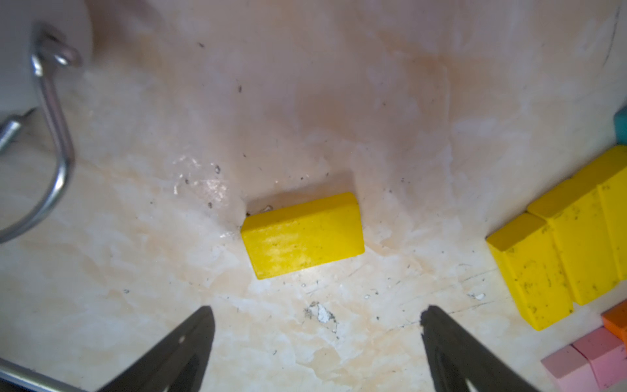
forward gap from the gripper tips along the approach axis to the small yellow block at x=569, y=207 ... 4.7 cm
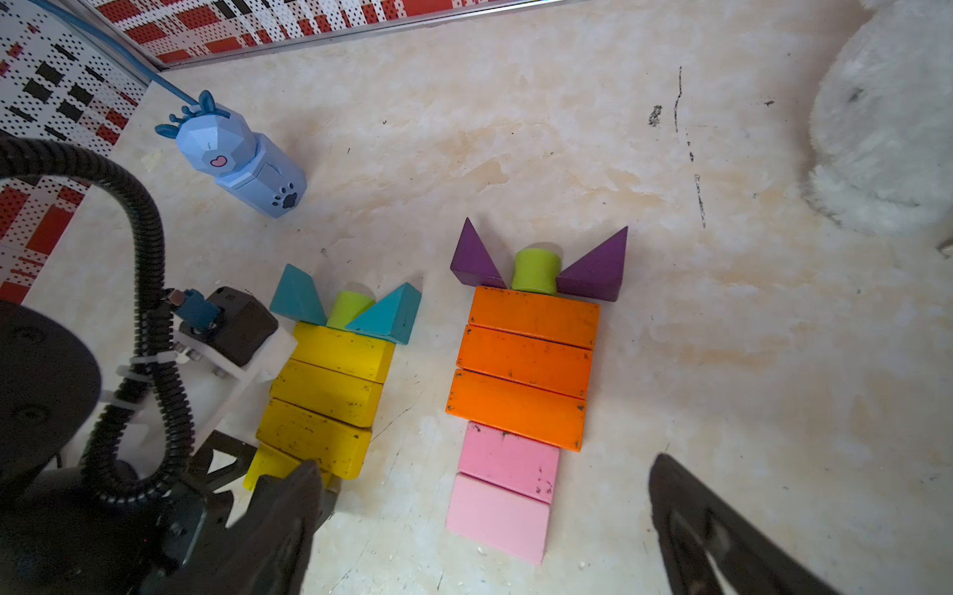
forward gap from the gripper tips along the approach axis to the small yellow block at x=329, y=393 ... 13.2 cm
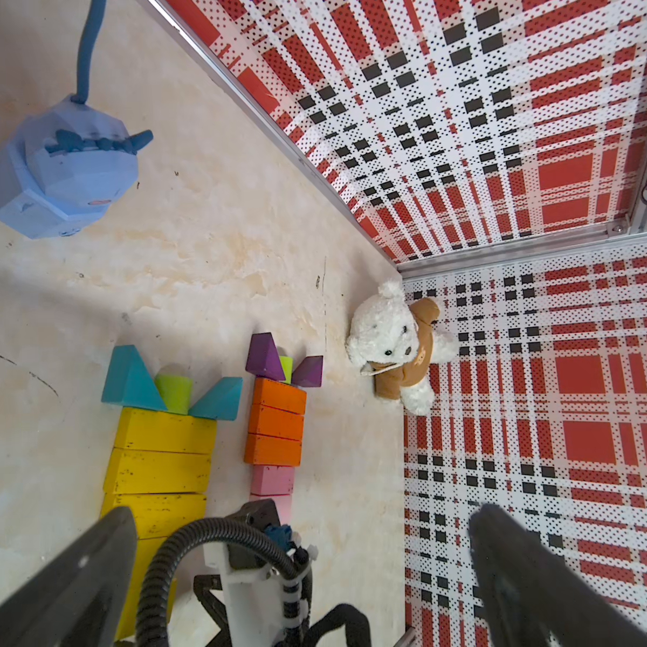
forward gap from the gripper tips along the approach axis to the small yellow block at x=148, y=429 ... 16.5 cm
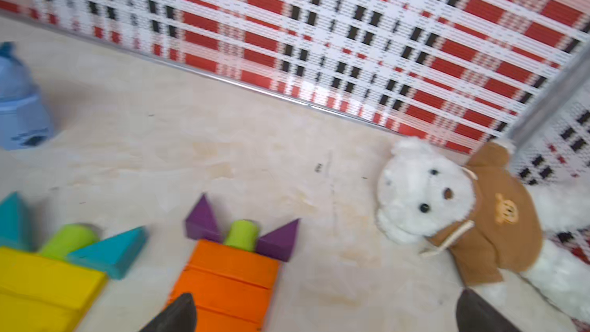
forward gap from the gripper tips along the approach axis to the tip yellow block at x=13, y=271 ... 9.4 cm
